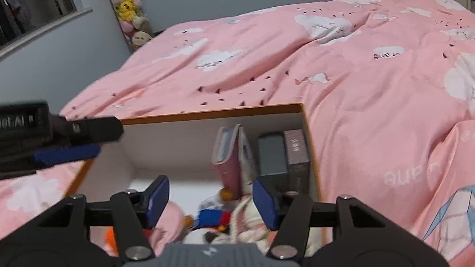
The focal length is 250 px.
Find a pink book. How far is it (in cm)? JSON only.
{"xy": [226, 161], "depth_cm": 27.7}
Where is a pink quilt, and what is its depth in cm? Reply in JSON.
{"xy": [384, 74], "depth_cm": 33.4}
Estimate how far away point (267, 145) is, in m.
0.316
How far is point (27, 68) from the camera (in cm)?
124.6
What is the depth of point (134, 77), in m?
0.771
